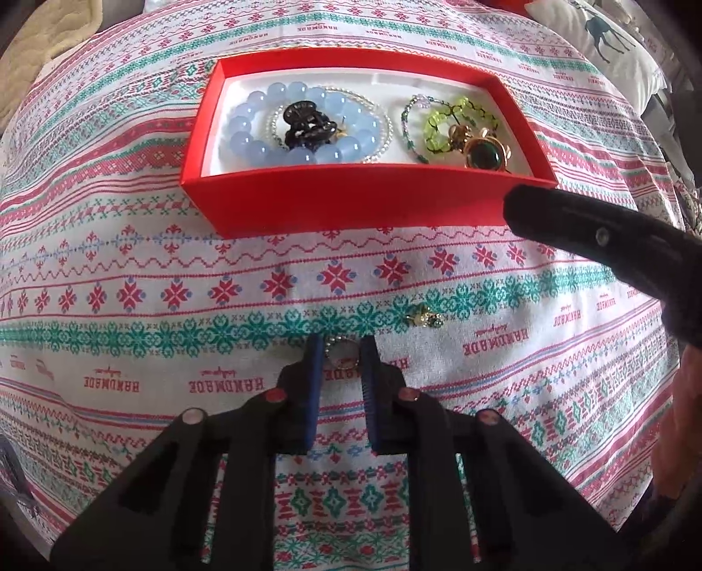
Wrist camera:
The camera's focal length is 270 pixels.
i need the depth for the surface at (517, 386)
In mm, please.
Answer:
117 millimetres
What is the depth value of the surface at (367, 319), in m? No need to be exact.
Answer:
0.12 metres
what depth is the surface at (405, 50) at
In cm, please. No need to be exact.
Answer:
19 centimetres
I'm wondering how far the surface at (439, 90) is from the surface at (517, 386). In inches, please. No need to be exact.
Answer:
7 inches
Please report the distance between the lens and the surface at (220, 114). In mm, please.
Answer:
108 millimetres
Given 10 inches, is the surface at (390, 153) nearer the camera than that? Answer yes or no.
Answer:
yes
